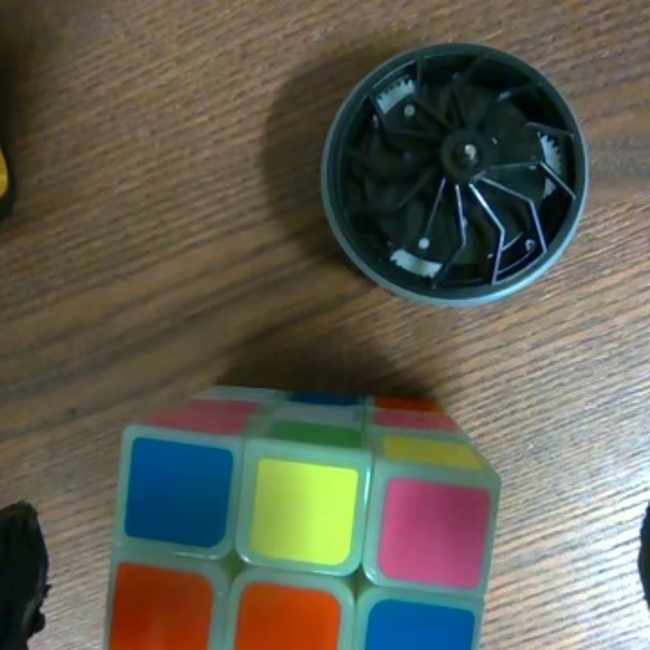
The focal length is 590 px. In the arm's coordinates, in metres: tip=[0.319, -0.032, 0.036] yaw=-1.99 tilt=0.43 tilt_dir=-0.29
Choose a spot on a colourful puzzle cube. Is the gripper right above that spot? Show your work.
Colourful puzzle cube: at (306, 450)
Where the gripper would land: (325, 538)
Gap right in the picture ~ -0.003 m
Gap up in the picture ~ 0.016 m
Picture right, in the arm's axes = (cos(yaw), sin(yaw)) = (cos(-1.99), sin(-1.99)) = (-0.407, -0.913)
Picture up, in the arm's axes = (-sin(yaw), cos(yaw)) = (0.913, -0.407)
Move = gap right * picture right + gap up * picture up = -0.003 * (-0.407, -0.913) + 0.016 * (0.913, -0.407) = (0.016, -0.004) m
Target = tip + move = (0.319, -0.032) + (0.016, -0.004) = (0.335, -0.036) m
Length of the move = sqrt(0.016**2 + (-0.004)**2) = 0.016 m
Lined up (within 0.02 m)? 0.016 < 0.02, so yes
